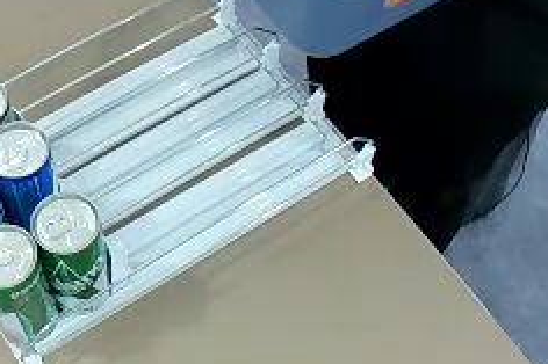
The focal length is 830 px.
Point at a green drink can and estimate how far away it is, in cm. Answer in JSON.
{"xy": [66, 223], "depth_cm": 61.3}
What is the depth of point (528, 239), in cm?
180.3
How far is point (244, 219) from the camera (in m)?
0.771
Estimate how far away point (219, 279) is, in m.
0.748
